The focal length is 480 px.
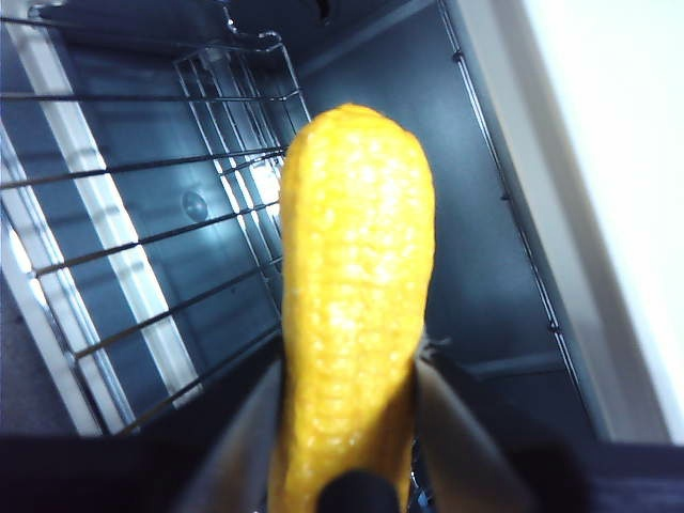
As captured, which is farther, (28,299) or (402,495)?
(28,299)

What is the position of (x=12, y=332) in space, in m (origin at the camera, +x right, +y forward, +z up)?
(-0.126, 0.180, -0.029)

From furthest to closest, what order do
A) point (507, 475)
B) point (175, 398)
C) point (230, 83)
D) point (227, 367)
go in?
1. point (230, 83)
2. point (227, 367)
3. point (175, 398)
4. point (507, 475)

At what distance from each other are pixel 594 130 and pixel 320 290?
7.2 cm

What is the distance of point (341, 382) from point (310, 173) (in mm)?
46

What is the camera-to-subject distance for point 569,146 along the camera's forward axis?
0.353 feet

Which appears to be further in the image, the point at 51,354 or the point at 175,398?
the point at 175,398

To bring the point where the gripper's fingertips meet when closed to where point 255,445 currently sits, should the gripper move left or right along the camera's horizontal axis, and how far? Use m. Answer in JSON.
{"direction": "left", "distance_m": 0.019}

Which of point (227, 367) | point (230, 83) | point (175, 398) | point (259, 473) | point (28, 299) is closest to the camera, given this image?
point (259, 473)

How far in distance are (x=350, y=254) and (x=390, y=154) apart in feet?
0.08

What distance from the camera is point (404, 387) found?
0.11m

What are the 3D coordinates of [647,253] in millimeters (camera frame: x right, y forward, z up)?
(69, 112, 0)

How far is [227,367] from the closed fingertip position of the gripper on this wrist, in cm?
14.0

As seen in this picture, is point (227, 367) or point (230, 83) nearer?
point (227, 367)

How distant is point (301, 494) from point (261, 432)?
0.02 meters

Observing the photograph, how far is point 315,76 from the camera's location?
349 millimetres

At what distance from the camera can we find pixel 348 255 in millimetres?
104

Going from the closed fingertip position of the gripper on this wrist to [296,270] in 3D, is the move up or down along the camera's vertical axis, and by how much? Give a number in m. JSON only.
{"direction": "up", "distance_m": 0.022}

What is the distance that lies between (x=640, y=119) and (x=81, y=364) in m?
0.20

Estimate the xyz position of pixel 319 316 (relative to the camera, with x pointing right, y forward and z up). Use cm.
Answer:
(-0.7, 10.5, -1.4)

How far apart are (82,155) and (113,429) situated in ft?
0.36

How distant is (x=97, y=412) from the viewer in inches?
7.31

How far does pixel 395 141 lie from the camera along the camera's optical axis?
4.21 inches

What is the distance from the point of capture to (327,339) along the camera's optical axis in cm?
10.5

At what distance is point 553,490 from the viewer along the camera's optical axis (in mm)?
61

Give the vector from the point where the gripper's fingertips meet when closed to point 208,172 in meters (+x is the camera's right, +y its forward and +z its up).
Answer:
(-0.081, 0.143, 0.073)

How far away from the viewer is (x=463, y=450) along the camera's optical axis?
0.298 feet
